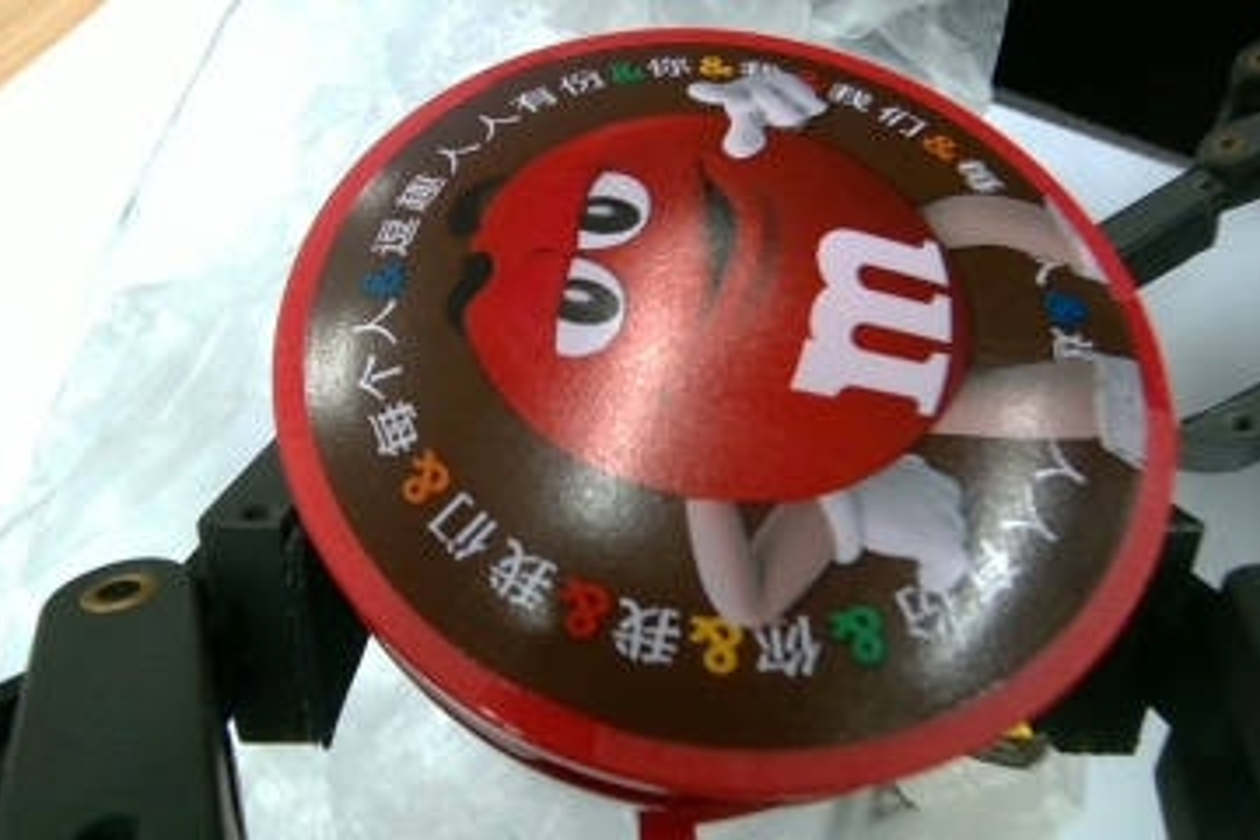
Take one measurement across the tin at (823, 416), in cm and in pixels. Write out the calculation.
Physical size ~ 8.5 cm
Endpoints: (278, 416), (1167, 416)
Apparent size = 1167 - 278 = 889 px
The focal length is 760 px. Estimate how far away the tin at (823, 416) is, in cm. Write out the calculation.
Depth = focal length * physical size / apparent size = 760 * 8.5 / 889 = 7.3 cm
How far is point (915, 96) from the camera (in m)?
0.094
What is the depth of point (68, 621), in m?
0.068
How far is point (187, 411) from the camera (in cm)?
22.1
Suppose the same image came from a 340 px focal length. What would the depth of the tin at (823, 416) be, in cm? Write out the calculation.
Depth = focal length * physical size / apparent size = 340 * 8.5 / 889 = 3.3 cm
